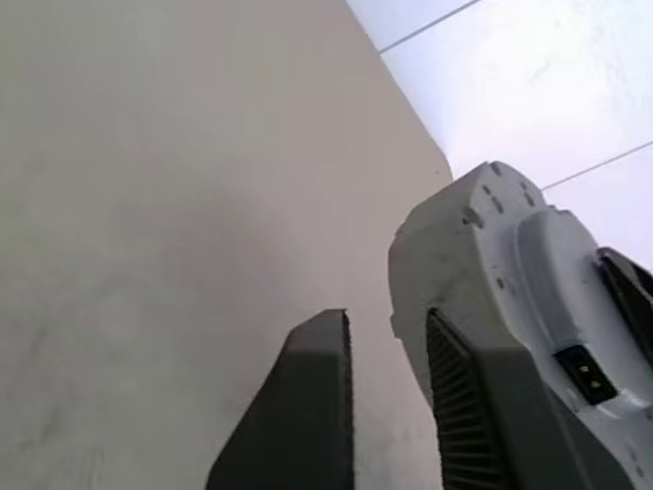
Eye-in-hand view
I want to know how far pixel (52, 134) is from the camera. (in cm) 17.9 cm
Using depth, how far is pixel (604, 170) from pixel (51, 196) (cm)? 90.3 cm
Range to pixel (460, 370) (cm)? 7.9 cm
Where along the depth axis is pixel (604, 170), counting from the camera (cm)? 93.1 cm
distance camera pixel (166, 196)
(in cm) 21.8 cm
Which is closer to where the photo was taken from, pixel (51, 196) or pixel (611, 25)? Pixel (51, 196)
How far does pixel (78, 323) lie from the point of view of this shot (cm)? 15.8 cm
